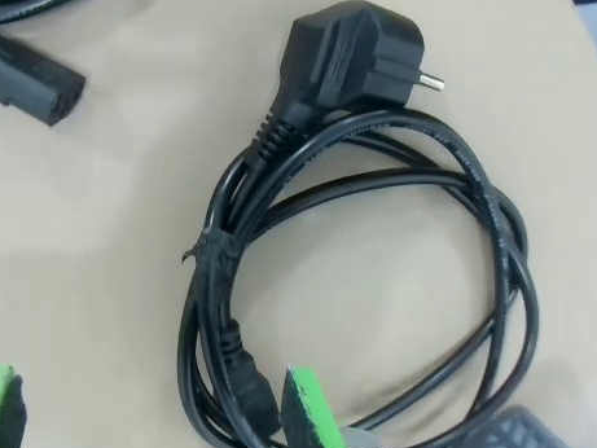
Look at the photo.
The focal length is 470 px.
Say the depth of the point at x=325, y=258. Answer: around 18.9 cm
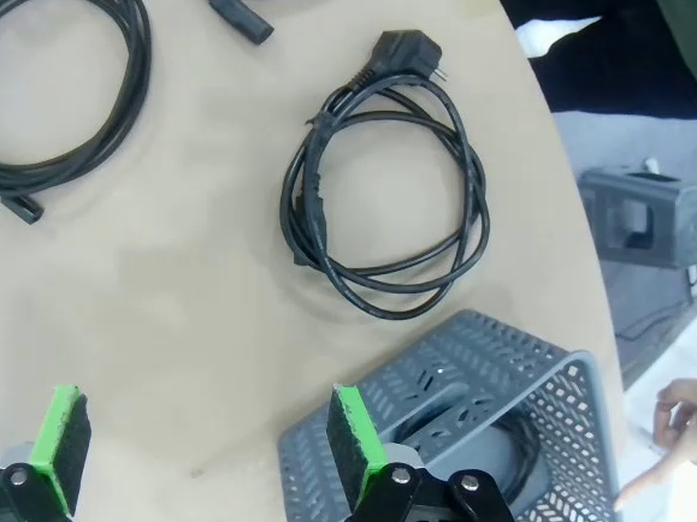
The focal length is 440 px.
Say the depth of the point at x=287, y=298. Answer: around 31.7 cm
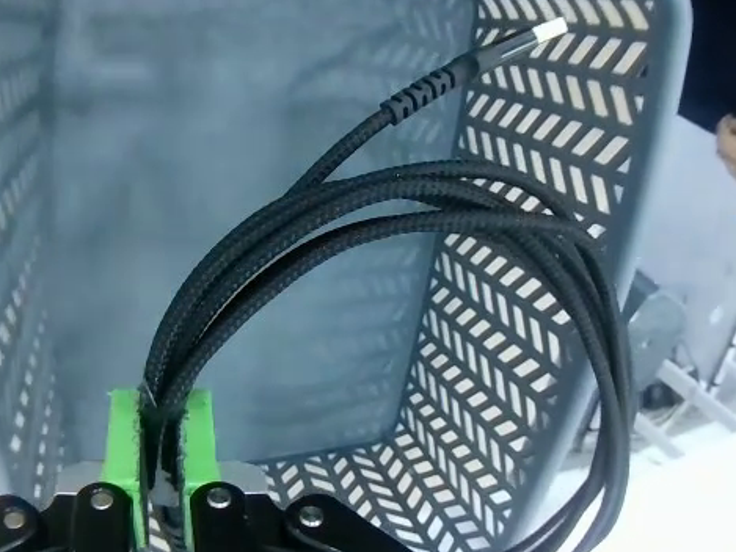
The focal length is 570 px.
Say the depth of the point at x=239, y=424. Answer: around 31.3 cm
